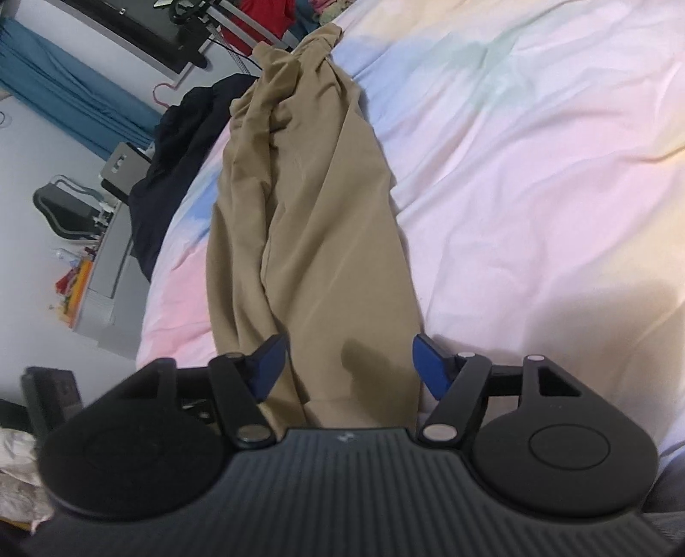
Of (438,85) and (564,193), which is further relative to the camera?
(438,85)

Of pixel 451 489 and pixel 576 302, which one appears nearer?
pixel 451 489

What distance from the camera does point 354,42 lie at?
0.361 metres

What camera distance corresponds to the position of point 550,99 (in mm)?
166

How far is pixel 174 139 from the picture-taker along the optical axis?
0.577 m

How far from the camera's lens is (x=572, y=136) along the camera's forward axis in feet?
0.488

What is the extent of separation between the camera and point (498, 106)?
198 millimetres

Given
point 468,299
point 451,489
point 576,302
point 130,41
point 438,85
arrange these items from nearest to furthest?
1. point 451,489
2. point 576,302
3. point 468,299
4. point 438,85
5. point 130,41

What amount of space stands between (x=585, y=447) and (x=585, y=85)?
8.87 inches

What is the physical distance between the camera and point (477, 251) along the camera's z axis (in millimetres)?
173

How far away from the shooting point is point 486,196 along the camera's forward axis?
18.2 cm

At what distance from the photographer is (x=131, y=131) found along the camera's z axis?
163.2cm

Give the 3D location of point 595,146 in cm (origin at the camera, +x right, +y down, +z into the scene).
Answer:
(14.7, -7.3, 13.6)

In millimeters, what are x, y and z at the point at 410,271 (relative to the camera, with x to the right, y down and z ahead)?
(39, 1, 199)

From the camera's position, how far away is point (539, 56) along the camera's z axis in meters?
0.179

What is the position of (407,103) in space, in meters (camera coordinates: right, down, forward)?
(0.054, -0.152, 0.261)

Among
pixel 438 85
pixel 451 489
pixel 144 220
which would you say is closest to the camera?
pixel 451 489

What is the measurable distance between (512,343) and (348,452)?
0.120 m

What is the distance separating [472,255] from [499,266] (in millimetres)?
19

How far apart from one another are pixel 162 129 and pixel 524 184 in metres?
0.698

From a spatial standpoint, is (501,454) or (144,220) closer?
(501,454)

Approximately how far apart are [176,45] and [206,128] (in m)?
1.520

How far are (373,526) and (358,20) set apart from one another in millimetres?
545
